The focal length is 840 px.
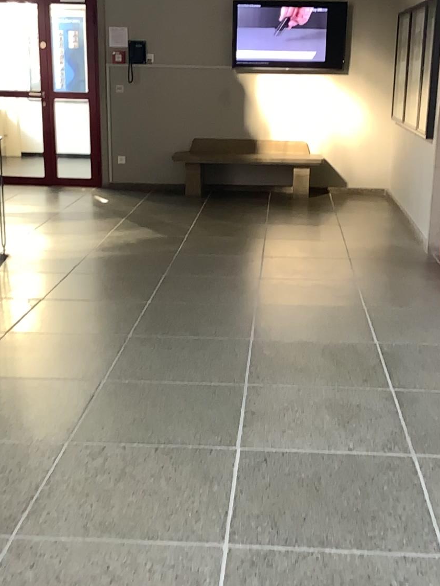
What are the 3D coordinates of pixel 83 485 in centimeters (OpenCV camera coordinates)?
(-49, 69, 304)

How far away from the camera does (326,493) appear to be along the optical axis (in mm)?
2990

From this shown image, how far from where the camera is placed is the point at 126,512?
2865 mm

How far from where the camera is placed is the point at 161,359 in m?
4.27

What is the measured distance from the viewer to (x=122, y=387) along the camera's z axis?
392 cm

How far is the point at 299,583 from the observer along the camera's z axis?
2487 millimetres

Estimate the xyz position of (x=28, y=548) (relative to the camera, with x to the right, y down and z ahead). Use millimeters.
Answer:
(-601, 802, 2656)

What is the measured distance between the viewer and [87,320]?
4.85m

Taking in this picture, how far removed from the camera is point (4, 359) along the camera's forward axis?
4244 millimetres

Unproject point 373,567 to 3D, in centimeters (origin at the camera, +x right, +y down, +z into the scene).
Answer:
(47, 84, 256)

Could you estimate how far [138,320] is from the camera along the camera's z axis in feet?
16.0

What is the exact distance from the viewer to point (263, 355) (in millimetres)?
4346
